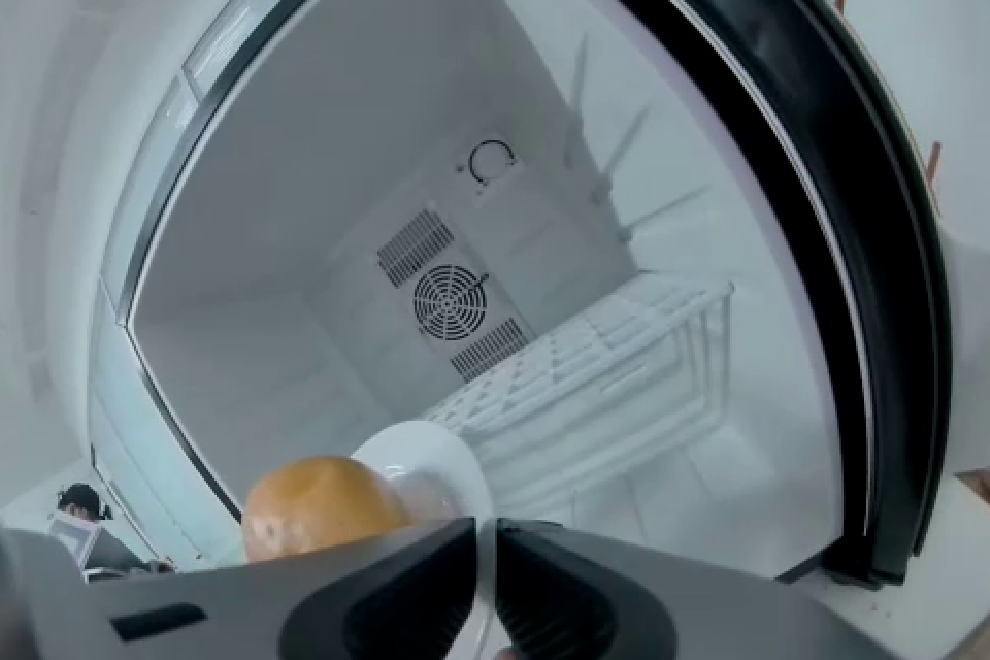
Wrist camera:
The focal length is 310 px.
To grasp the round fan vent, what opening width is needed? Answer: 7.6 centimetres
